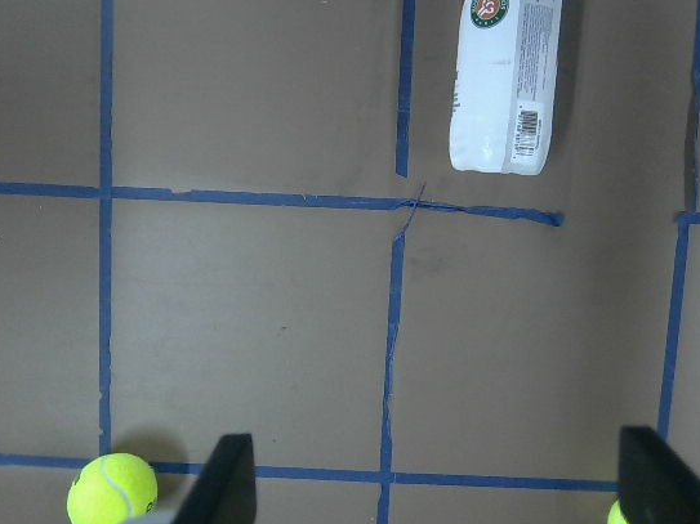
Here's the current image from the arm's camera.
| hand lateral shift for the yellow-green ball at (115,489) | 22.7 centimeters left. |
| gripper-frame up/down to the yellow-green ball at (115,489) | 17.7 centimeters down. |
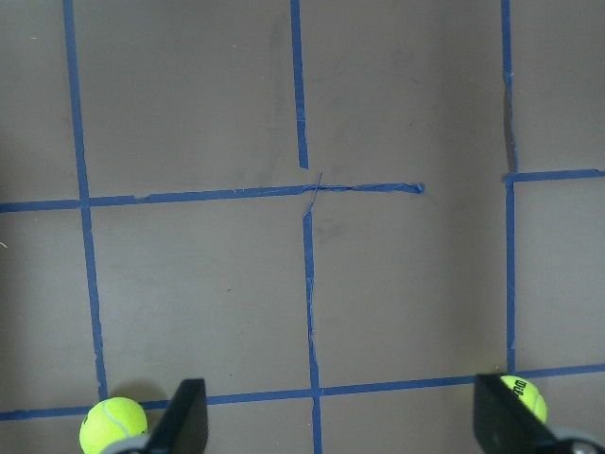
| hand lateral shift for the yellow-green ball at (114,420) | 21.1 centimeters left. |
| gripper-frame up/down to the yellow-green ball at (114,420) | 17.1 centimeters down. |
